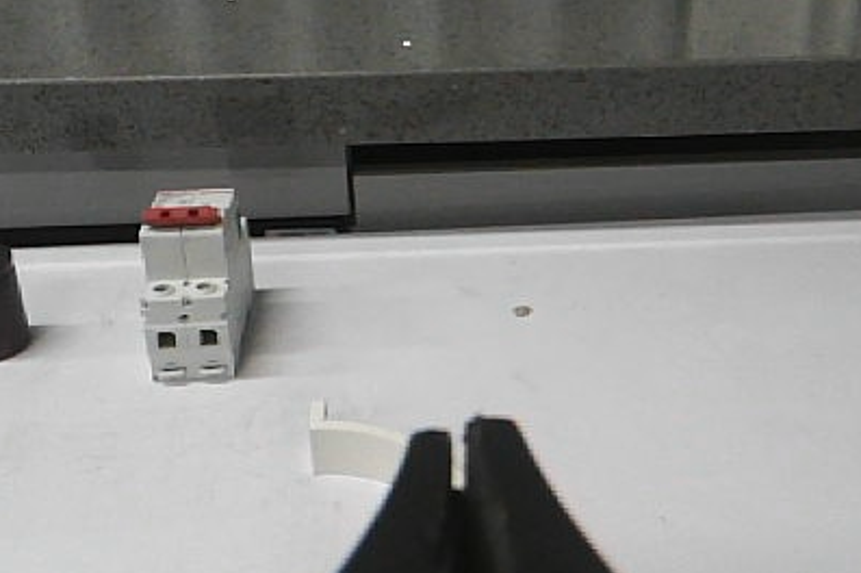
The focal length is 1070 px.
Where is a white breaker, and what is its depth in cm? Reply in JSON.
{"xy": [196, 250], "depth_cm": 45.8}
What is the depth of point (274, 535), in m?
0.382
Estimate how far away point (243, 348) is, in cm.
49.1
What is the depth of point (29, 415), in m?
0.446
